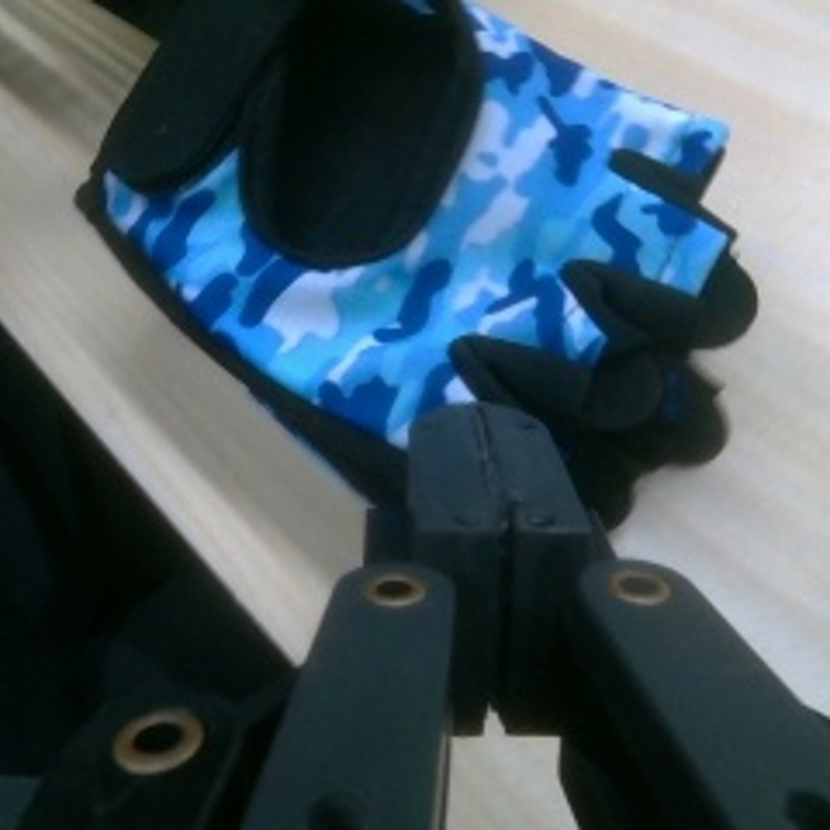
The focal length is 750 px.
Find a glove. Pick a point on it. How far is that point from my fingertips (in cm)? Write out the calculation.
Where the fingertips would meet: pixel (459, 458), depth ≈ 11.2 cm
Glove: pixel (409, 223), depth ≈ 13.0 cm
Ahead = object depth - fingertip depth = 13.0 - 11.2 = 1.8 cm
Right of the fingertips ≈ -0.7 cm
Down from the fingertips ≈ -4.0 cm
Distance = √(ahead² + right² + down²) = √(1.8² + (-0.7)² + (-4.0)²) = 4.4 cm
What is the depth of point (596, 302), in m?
0.123
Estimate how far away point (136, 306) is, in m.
0.195
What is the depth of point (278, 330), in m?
0.128
